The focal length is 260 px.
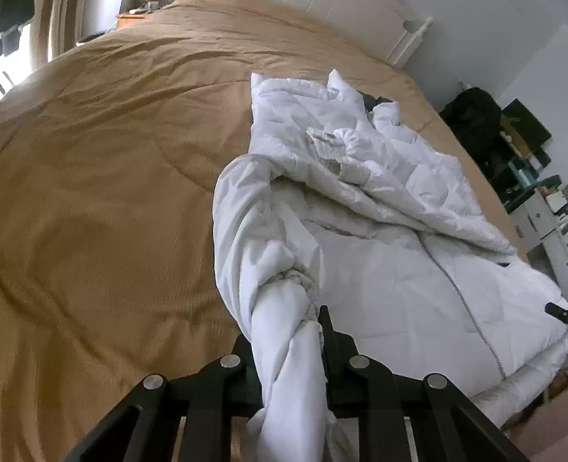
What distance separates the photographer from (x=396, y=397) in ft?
0.194

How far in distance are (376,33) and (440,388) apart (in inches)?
80.89

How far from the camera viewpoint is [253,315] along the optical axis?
0.102 m

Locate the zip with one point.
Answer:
(466, 306)

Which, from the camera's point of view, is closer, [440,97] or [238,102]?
[238,102]

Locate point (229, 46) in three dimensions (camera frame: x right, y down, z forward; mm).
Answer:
(-148, -488, 543)

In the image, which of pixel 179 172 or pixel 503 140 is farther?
pixel 503 140

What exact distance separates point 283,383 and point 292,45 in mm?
1012

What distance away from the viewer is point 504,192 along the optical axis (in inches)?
54.74

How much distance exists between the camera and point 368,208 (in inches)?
9.94

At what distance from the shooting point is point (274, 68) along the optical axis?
55.3cm

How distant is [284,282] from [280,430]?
0.063 metres

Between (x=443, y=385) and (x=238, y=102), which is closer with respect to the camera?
(x=443, y=385)

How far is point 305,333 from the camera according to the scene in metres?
0.090

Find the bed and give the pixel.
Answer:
(91, 215)

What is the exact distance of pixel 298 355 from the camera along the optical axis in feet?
0.264

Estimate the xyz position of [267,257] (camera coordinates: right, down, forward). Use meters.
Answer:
(-0.008, 0.012, 0.114)

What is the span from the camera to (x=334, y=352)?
0.295 ft

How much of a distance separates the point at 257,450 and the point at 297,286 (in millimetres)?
71
